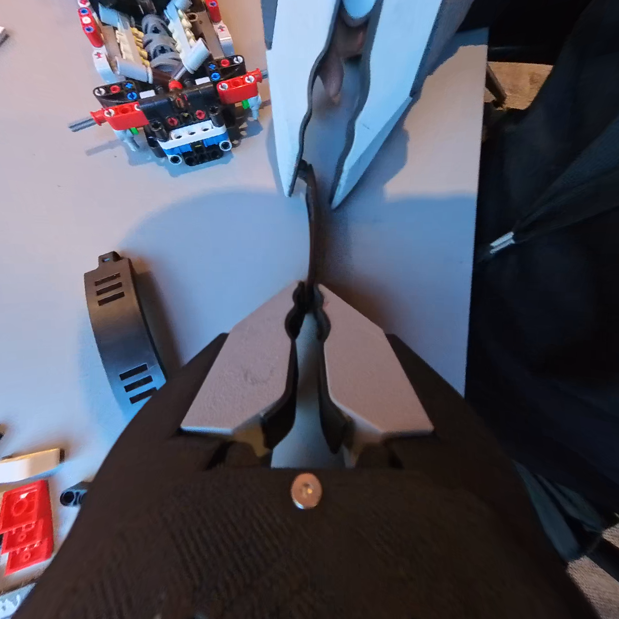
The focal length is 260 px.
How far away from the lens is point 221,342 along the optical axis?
91 mm

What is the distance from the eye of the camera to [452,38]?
0.682 feet

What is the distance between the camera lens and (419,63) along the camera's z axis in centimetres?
12.0

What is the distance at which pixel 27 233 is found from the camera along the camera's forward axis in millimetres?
153

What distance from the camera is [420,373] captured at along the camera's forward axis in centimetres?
7.9

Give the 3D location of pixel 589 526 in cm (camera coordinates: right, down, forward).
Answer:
(24.2, 18.8, 22.5)

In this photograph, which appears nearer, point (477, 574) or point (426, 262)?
point (477, 574)

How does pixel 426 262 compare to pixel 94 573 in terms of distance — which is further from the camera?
pixel 426 262

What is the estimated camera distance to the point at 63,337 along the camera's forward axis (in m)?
0.141

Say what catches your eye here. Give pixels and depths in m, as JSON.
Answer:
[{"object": "part-built model", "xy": [174, 100], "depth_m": 0.139}, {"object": "grey table", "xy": [201, 207], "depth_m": 0.164}, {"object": "thin black curved panel", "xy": [315, 234], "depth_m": 0.155}]

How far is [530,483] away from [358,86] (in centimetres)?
36.5

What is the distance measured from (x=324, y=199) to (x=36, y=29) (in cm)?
24.5

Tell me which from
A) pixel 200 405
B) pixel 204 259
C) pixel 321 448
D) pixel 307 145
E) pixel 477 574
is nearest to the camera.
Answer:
pixel 477 574

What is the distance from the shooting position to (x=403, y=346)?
9.0 centimetres

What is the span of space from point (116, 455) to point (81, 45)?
0.284 meters

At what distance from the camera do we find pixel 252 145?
0.577 feet

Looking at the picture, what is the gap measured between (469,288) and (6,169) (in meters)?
0.296

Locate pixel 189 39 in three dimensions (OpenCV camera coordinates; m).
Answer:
(-0.067, -0.152, 0.146)
